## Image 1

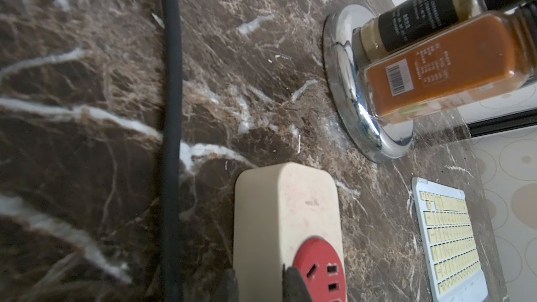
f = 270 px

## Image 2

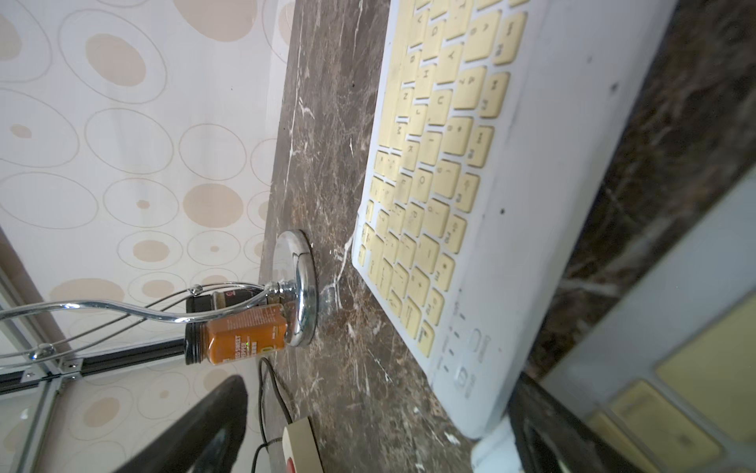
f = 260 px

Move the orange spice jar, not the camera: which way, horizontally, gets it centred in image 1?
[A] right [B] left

[B] left

